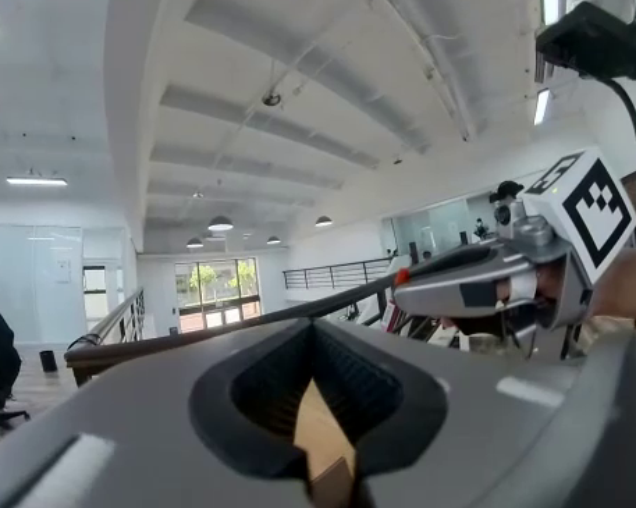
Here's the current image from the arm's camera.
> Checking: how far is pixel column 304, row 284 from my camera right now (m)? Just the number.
6.196
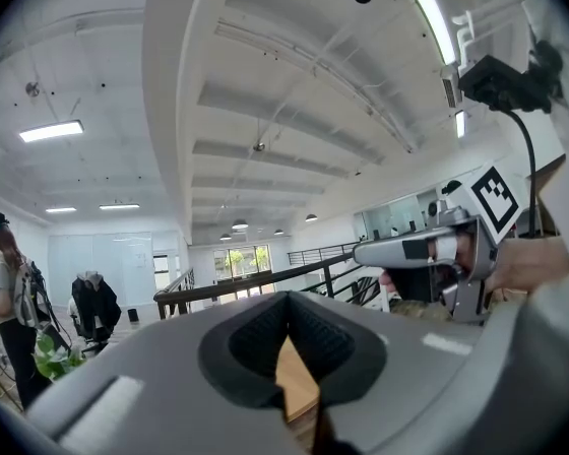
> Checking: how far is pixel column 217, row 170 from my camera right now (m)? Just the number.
3.865
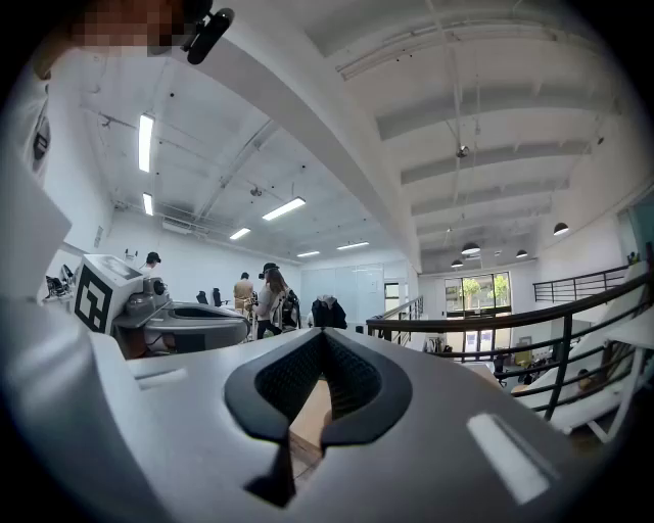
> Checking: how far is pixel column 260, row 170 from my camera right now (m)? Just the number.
2.735
